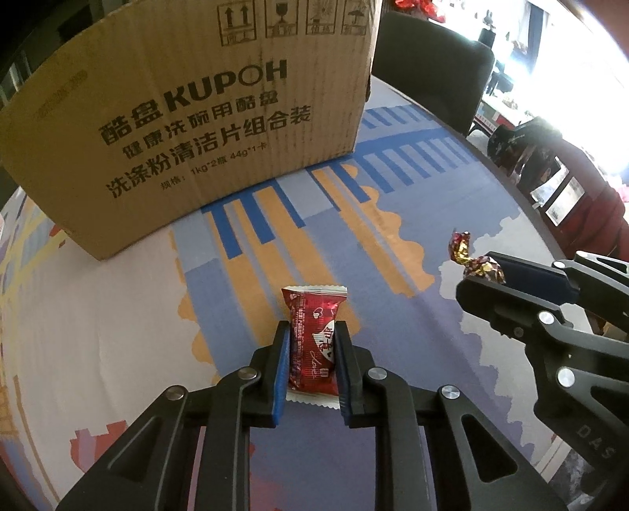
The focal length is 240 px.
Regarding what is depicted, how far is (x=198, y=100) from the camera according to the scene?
90mm

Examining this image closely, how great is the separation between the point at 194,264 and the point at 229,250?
0.03 metres

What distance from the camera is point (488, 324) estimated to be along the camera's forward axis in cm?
13.2

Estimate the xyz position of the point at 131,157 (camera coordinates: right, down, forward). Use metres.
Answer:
(-0.097, -0.059, 0.094)

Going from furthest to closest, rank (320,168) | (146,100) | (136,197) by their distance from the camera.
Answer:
(320,168)
(136,197)
(146,100)

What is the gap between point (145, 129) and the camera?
86mm

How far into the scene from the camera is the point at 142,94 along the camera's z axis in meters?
0.07

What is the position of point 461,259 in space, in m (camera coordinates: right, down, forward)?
(0.072, -0.004, 0.100)

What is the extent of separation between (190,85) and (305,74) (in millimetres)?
62

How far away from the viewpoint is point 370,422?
0.06 meters

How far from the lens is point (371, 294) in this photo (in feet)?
0.46

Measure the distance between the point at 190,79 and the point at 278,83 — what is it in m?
0.05

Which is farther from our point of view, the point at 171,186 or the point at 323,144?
the point at 323,144

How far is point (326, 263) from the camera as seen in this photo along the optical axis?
14.7cm

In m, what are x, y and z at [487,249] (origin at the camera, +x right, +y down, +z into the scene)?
(0.141, -0.014, 0.157)

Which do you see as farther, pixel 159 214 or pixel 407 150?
pixel 407 150

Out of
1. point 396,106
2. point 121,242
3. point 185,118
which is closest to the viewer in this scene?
point 185,118

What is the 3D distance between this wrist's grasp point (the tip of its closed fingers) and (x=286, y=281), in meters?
0.03

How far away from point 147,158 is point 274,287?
0.11 metres

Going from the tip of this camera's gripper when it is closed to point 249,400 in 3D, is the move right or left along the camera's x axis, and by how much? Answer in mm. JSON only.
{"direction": "left", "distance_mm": 20}

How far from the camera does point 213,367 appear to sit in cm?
11.9

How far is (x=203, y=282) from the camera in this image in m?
0.14

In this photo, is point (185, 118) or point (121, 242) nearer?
point (185, 118)

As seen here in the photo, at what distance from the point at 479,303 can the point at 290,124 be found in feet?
0.47

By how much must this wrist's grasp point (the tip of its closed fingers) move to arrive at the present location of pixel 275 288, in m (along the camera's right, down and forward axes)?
(-0.021, -0.022, 0.009)

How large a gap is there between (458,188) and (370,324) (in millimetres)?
152

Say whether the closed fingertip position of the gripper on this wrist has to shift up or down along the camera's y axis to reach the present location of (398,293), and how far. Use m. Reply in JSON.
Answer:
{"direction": "up", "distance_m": 0.019}
